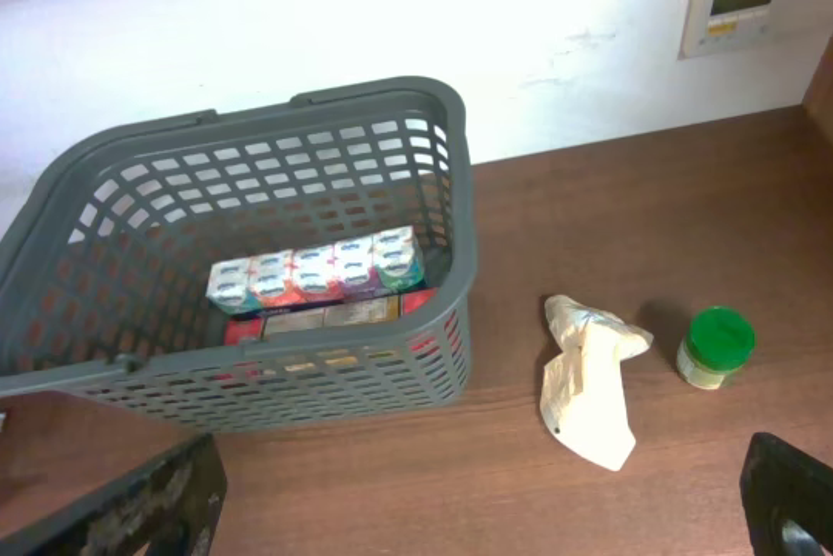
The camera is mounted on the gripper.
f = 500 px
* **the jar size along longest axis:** 93mm
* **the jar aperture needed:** 64mm
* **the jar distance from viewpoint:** 523mm
